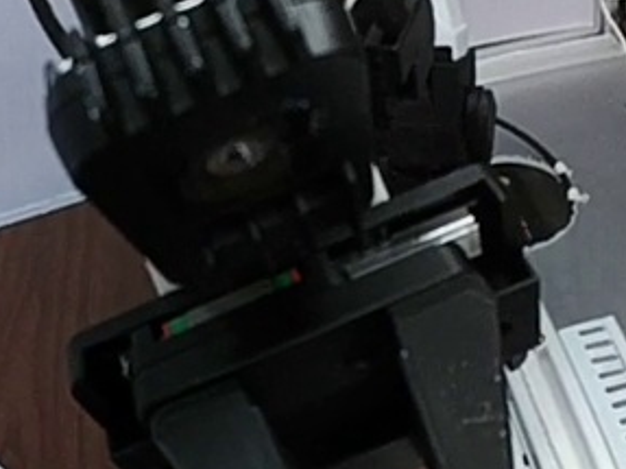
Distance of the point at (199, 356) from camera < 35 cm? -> Yep.
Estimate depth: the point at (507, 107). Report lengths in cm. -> 60.9 cm.
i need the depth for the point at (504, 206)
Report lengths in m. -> 0.153 m.
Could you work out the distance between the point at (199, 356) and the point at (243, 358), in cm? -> 0.9 cm.
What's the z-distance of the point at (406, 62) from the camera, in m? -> 0.253 m.
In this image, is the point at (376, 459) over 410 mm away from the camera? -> Nope.
